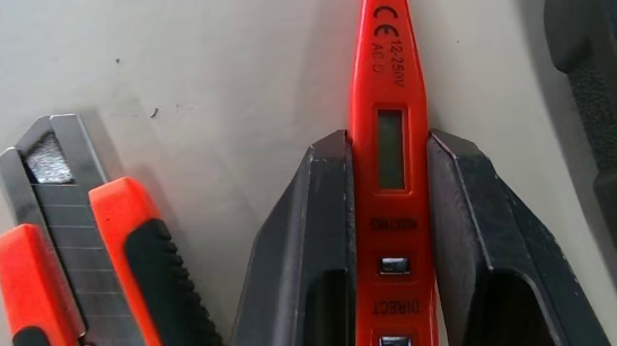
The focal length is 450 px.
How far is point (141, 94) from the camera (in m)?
0.101
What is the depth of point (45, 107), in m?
0.099
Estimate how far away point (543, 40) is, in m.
0.108
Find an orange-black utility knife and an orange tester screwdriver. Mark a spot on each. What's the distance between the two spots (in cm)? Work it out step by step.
Orange-black utility knife: at (91, 291), depth ~ 8.5 cm
Orange tester screwdriver: at (388, 74), depth ~ 9.1 cm
Offset across the image ~ 7.2 cm
Depth offset = 9.1 - 8.5 = 0.6 cm
Straight-line distance = sqrt(offset across the image**2 + depth offset**2) = sqrt(7.2**2 + 0.6**2) = 7.2 cm
